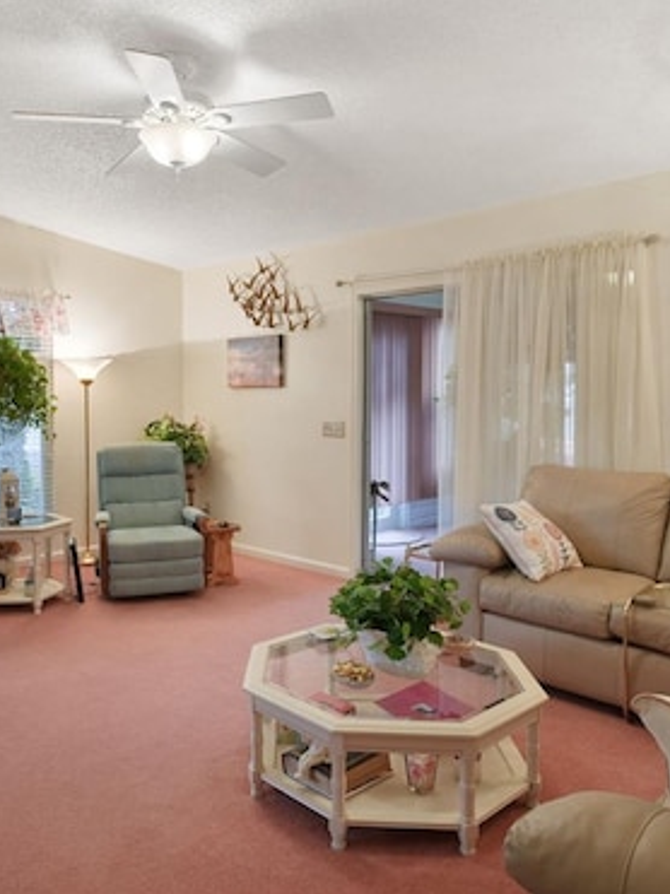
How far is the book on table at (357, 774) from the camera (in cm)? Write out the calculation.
Edges: (281, 762), (391, 771)
Physical size ≈ 35.4 cm
Apparent size = √((391 - 281)² + (771 - 762)²) = 110 px
Focal length ≈ 700 px
Depth = focal length · physical size / apparent size = 700 · 35.4 / 110 = 225.3 cm
